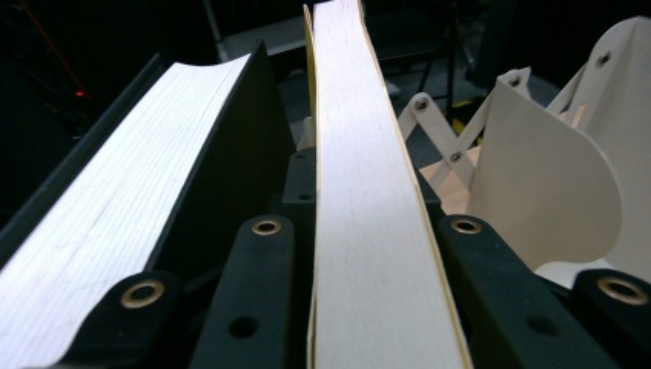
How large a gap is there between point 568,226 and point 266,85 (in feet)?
0.58

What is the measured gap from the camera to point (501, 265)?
0.06m

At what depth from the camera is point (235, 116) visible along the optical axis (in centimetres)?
11.9

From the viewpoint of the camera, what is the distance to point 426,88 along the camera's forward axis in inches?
64.02

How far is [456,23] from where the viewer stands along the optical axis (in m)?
1.18

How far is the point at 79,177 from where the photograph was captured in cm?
9.2

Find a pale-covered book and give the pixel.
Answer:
(360, 192)

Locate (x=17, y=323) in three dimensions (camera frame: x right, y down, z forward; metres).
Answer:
(-0.057, 0.026, 0.061)

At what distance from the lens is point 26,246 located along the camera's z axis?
75mm

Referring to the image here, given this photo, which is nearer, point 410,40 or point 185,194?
point 185,194

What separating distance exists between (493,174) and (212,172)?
0.652 ft

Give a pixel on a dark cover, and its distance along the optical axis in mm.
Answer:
(226, 162), 109 mm

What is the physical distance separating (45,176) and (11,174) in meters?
0.09

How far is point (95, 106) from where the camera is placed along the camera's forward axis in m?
1.57

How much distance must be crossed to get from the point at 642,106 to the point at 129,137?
0.923 ft

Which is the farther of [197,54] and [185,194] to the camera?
[197,54]

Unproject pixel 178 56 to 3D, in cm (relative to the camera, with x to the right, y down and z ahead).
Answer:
(-61.1, -53.6, 138.1)

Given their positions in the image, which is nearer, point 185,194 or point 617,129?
point 185,194

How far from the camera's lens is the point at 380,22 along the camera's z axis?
1400mm
